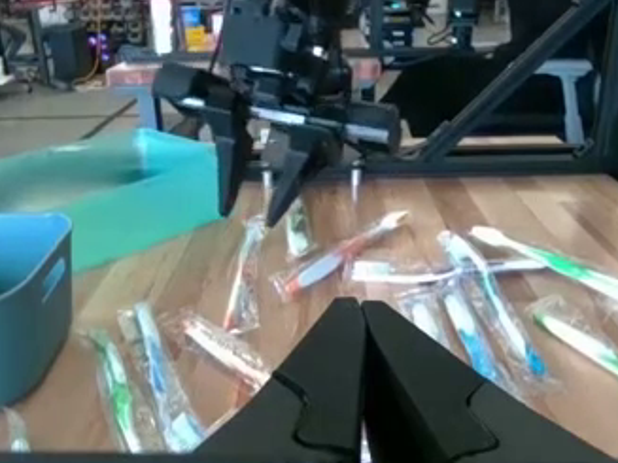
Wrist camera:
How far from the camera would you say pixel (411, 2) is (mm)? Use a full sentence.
From the lens, pixel (411, 2) is about 2360 mm away.
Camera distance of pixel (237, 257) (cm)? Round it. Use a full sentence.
Pixel (237, 257) has a depth from the camera of 57 cm.
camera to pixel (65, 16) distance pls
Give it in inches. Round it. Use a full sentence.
In camera coordinates, pixel (65, 16) has a depth of 190 in.
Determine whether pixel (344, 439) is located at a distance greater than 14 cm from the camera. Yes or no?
no
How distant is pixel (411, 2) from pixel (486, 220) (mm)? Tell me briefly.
Straight-line distance, pixel (486, 220) to pixel (411, 2): 1947 mm.
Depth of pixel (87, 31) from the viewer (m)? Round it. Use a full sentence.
The camera sees pixel (87, 31) at a depth of 4.89 m.
